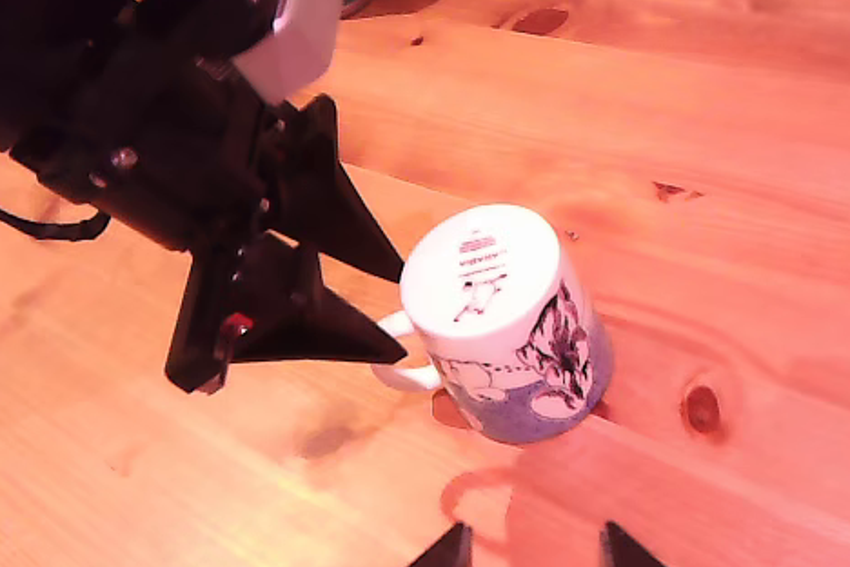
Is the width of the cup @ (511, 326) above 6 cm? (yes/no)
yes
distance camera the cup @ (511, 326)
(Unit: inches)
13 in
